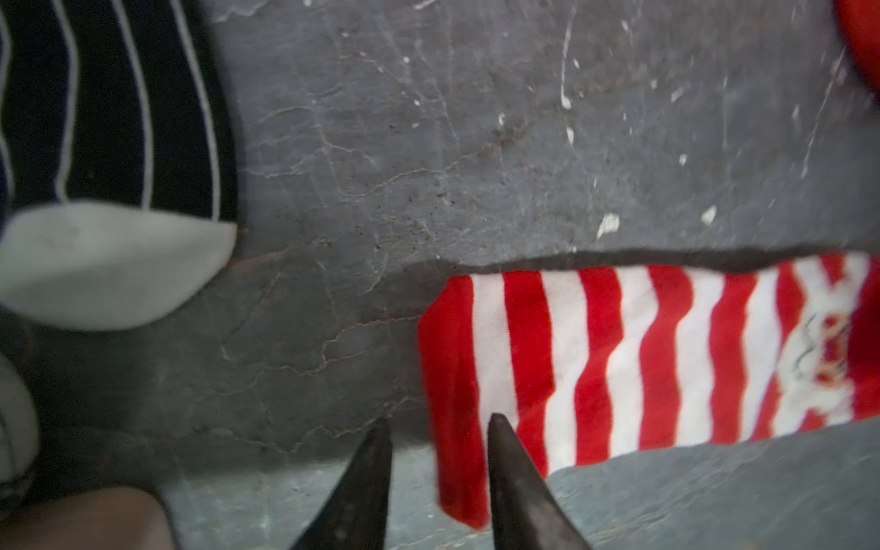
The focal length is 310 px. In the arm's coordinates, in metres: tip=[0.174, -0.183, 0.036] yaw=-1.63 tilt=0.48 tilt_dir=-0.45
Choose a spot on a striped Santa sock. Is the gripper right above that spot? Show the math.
Striped Santa sock: pixel (640, 358)
Going straight down, the gripper lands at: (429, 408)
Gap right in the image ≈ 0.087 m
Gap up in the image ≈ 0.013 m
Image right, in the arm's axes = (cos(yaw), sin(yaw)) = (cos(-1.63), sin(-1.63)) = (-0.059, -0.998)
Image up, in the arm's axes = (-sin(yaw), cos(yaw)) = (0.998, -0.059)
Move = gap right · image right + gap up · image up = 0.087 · (-0.059, -0.998) + 0.013 · (0.998, -0.059) = (0.008, -0.088) m
New position = tip + move = (0.174, -0.183) + (0.008, -0.088) = (0.182, -0.271) m
Length of the move = √(0.008² + (-0.088)²) = 0.088 m
Lined up (within 0.02 m)? 0.088 ≥ 0.02, so no
